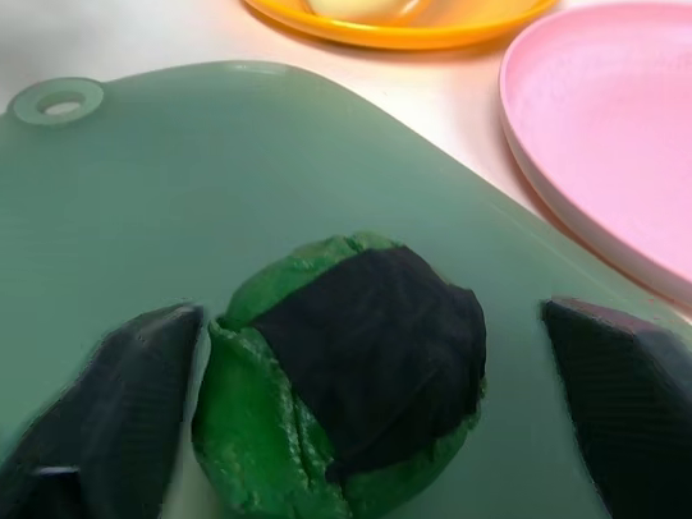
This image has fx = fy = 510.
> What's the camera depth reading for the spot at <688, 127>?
22.5 cm
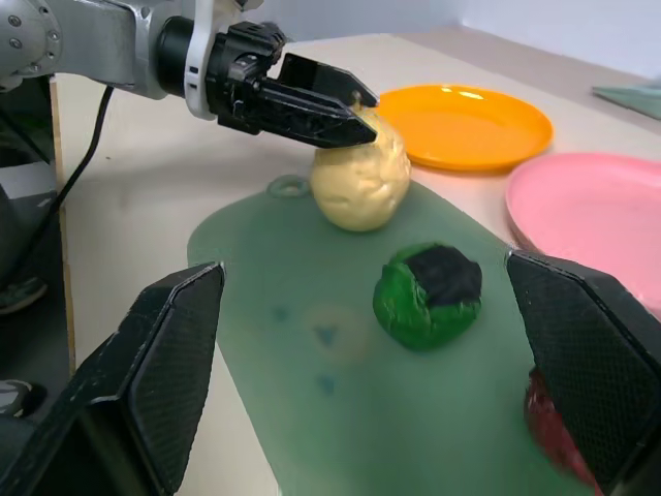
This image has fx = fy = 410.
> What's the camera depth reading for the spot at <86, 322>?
24.9 cm
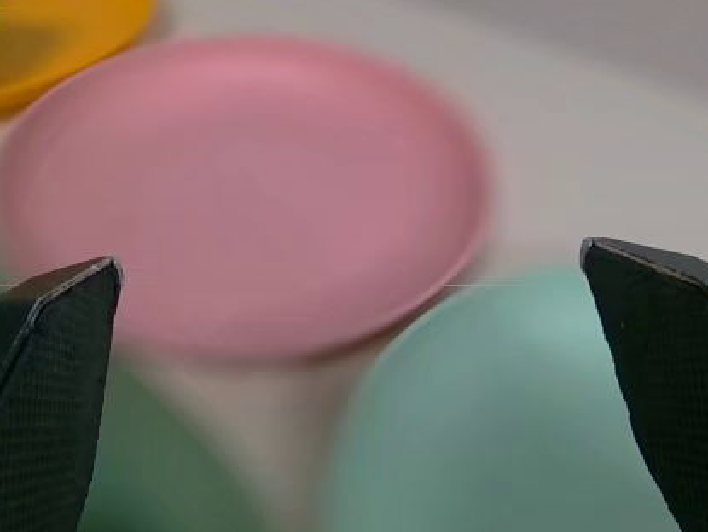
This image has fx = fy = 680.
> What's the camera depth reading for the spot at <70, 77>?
29.2 cm
